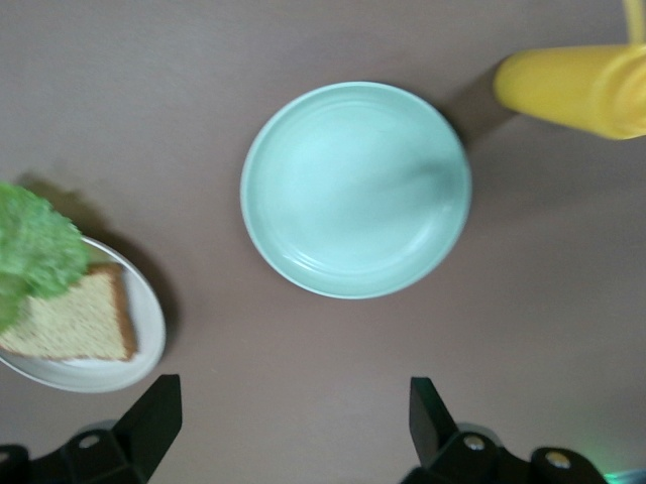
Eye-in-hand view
gripper pushed 0.09 m where it points... still short of the mint-green plate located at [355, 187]? yes
Is the lettuce located at [43, 251] sitting left or right of the fingertips? Tell me briefly. Left for the lettuce located at [43, 251].
Looking down from my wrist, is the mint-green plate off to my left? no
How far forward along the approach axis does the lettuce located at [43, 251] sit relative to the gripper's fingertips, in metres? Answer in a sentence. The lettuce located at [43, 251] is 0.196 m ahead.
